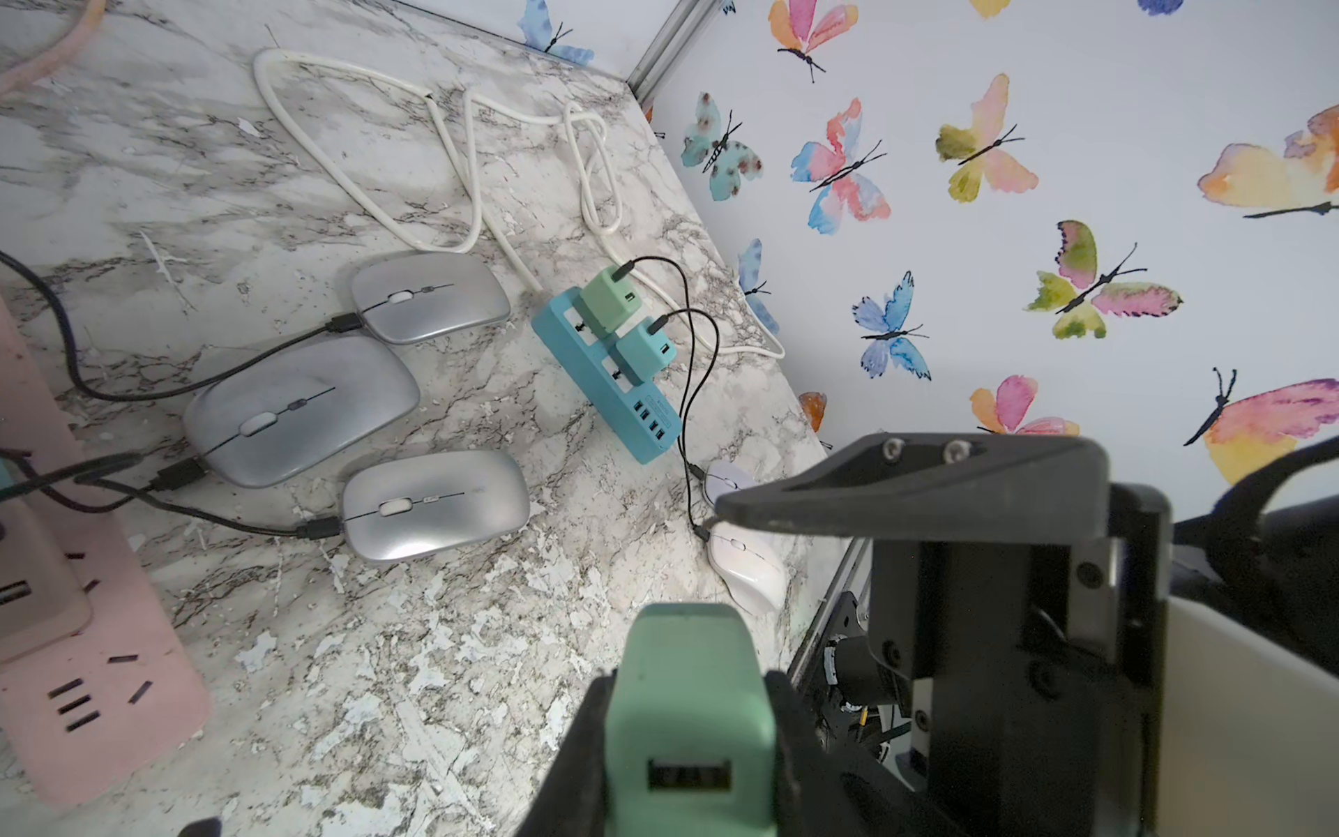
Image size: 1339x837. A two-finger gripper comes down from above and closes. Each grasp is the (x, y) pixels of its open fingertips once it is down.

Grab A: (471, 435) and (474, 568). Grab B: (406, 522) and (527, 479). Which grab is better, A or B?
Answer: A

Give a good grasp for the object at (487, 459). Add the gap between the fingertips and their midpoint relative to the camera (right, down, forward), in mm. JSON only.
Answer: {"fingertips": [[408, 436], [449, 579]], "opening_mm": 90, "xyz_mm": [-156, 47, 297]}

